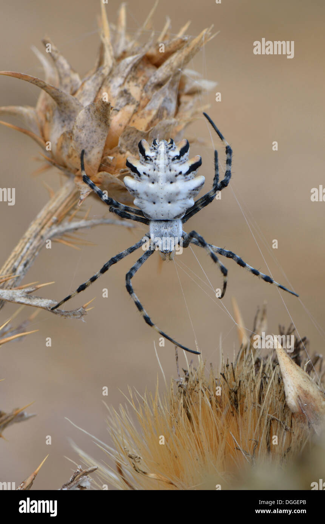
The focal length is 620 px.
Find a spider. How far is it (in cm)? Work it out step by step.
Pixel: (166, 209)
Edge pixels: (156, 330), (204, 112)
Size in pixels = sqrt((204 - 156)^2 + (330 - 112)^2) = 223 px
True size: about 4.1 cm
Distance from the camera = focal length * true size / size in pixels = 620 * 4.1 / 223 = 11.4 cm
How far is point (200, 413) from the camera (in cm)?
10.7
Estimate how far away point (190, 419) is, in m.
0.110
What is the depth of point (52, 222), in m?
0.114
